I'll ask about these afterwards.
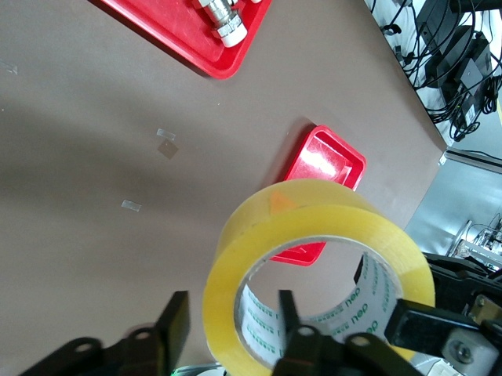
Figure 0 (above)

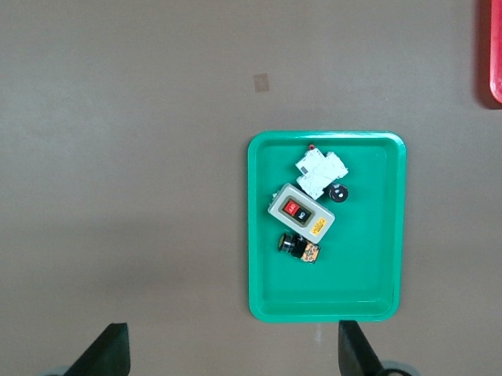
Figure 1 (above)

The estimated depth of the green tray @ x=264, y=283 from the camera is 24.7 inches.
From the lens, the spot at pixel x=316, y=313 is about 24.1 inches away.
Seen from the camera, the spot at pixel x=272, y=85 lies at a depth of 23.4 inches.
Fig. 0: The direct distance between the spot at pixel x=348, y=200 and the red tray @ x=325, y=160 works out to 23.7 inches.
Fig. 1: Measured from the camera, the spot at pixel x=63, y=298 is 25.1 inches away.
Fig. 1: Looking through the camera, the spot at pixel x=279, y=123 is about 23.7 inches away.
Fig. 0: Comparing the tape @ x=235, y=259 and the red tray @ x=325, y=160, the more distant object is the red tray.
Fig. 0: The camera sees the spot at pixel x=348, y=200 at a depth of 6.9 inches.
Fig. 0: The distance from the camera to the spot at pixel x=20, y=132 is 15.0 inches.
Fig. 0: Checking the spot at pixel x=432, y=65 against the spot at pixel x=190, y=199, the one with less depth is the spot at pixel x=190, y=199.
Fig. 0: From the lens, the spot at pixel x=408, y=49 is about 31.0 inches away.
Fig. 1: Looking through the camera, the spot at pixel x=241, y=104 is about 23.6 inches away.
